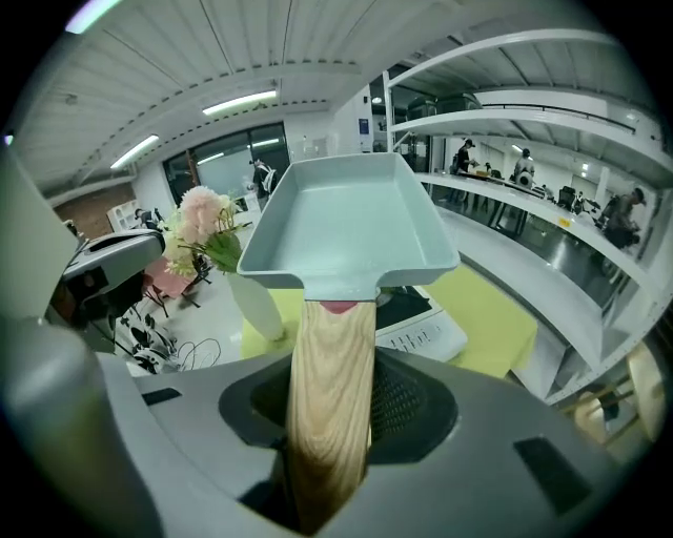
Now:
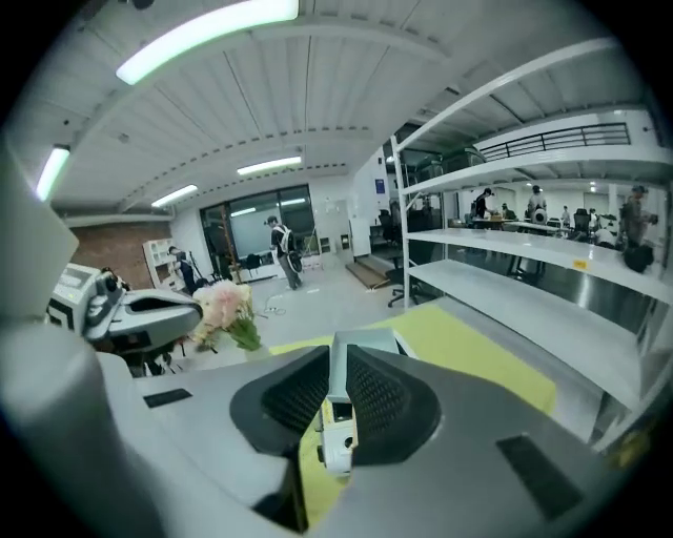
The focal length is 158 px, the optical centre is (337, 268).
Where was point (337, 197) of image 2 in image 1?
[315, 135]
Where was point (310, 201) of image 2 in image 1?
[286, 140]
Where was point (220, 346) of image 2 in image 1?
[201, 299]
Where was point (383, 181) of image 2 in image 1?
[367, 121]
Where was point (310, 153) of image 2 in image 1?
[287, 88]
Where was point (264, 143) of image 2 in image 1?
[234, 78]
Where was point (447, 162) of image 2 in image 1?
[442, 104]
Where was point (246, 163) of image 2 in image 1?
[213, 102]
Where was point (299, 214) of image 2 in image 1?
[273, 155]
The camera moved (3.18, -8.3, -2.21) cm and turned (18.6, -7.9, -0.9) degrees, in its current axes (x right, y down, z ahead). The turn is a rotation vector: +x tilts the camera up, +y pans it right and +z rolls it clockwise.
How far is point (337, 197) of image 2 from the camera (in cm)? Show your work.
Same point in image 1: (315, 135)
Lens distortion: too large to triangulate
Depth by eye: about 427.7 cm
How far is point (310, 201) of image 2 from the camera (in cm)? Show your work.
Same point in image 1: (286, 140)
Lens distortion: too large to triangulate
Depth by eye: about 428.2 cm
